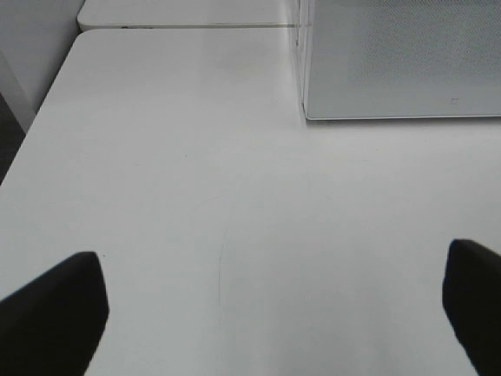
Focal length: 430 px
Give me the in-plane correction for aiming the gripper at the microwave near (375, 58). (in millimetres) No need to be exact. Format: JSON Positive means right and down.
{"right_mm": 113, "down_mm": -39}

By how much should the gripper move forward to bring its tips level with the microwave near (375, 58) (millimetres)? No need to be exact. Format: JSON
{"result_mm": 383}

